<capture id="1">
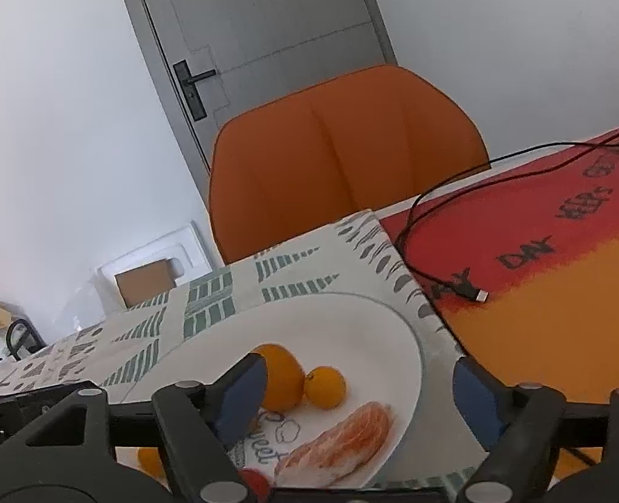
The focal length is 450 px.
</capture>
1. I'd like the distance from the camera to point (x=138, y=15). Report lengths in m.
1.434 m
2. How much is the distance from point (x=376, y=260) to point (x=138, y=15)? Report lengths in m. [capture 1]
1.543 m
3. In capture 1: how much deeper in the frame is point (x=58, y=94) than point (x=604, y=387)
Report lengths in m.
1.302 m
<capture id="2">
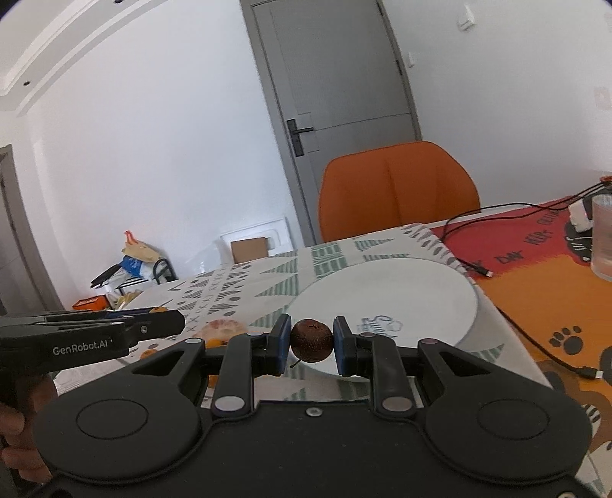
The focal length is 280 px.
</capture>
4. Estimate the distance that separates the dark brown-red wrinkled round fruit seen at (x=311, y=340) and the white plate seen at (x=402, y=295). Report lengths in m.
0.241 m
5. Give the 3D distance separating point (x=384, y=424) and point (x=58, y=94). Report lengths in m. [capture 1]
1.788 m
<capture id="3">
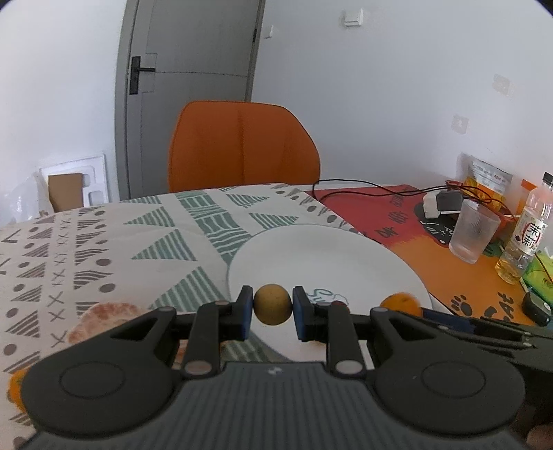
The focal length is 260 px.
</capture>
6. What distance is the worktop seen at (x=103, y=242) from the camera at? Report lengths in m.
0.283 m
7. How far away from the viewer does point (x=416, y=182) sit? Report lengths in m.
0.757 m
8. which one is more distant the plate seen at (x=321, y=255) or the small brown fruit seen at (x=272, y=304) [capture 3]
The plate
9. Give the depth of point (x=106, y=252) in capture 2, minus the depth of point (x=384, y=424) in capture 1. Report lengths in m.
1.674 m
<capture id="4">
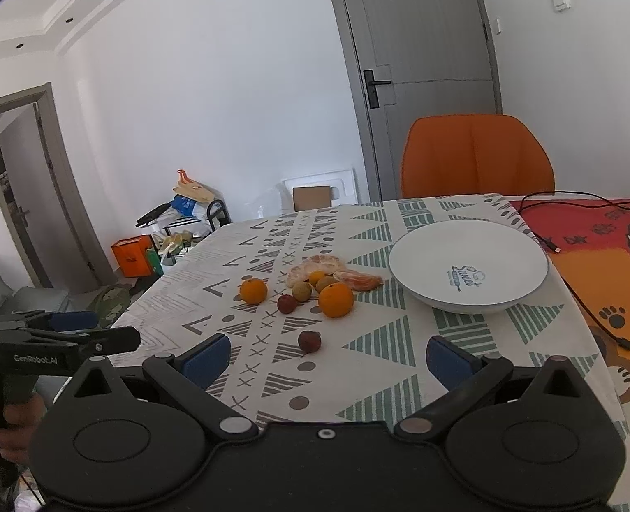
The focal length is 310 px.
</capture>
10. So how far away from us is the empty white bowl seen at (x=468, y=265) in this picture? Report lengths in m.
0.380 m
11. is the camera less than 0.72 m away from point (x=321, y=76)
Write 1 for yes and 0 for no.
0
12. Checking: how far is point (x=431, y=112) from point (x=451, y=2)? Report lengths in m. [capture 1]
0.543 m
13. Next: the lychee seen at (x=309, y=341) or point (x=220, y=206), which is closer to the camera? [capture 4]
The lychee seen at (x=309, y=341)
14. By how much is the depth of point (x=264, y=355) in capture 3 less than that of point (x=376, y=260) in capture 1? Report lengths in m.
0.194 m
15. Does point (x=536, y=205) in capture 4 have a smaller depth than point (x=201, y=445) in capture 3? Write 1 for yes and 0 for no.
0
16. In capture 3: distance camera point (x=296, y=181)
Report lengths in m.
0.788 m
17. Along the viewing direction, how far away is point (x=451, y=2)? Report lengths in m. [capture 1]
1.023 m
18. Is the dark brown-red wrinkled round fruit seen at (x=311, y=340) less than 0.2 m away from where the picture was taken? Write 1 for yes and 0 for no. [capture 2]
1
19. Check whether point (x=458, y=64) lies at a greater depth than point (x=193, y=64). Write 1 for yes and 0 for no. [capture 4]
0
